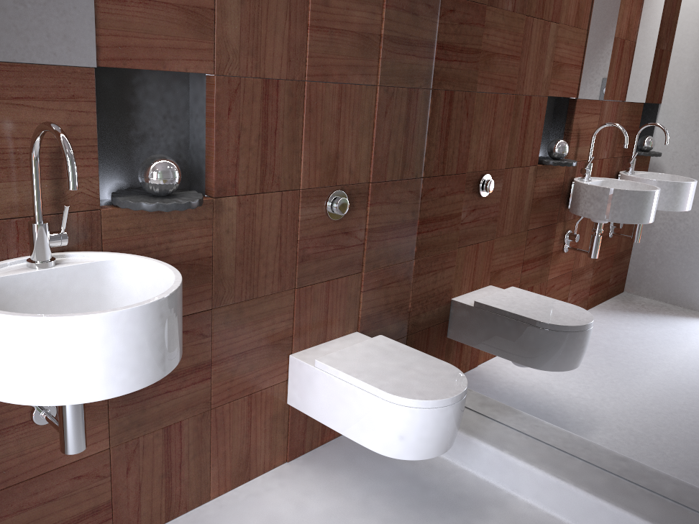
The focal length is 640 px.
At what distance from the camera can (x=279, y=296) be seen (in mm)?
1982

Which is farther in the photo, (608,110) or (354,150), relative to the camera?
(354,150)

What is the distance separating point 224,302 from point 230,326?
0.08 metres

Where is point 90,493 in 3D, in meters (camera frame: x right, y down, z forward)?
(-0.67, 0.60, 1.65)

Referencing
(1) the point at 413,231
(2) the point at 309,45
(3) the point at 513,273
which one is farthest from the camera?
(1) the point at 413,231

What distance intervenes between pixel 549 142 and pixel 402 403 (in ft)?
3.08

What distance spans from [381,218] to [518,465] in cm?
95

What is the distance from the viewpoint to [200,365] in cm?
182

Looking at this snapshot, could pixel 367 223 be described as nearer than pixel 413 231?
Yes

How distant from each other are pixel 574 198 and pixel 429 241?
0.58 meters

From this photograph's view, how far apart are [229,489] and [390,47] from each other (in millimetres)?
1511

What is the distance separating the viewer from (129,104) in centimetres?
160

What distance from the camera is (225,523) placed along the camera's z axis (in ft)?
6.17

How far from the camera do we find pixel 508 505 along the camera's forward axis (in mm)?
2060

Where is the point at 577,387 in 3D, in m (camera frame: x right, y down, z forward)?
(0.74, 0.41, 2.08)

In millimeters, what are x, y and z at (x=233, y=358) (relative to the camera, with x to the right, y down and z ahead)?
(-347, 288, 1902)

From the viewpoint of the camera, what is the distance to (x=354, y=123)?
2.04 m

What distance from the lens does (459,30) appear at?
2.17m

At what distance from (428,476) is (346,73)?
4.46ft

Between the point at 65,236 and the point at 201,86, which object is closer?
the point at 65,236

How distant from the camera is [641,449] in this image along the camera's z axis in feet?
6.46

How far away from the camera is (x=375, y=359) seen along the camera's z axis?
2030mm

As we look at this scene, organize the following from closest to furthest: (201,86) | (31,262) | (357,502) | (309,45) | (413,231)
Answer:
1. (31,262)
2. (201,86)
3. (309,45)
4. (357,502)
5. (413,231)
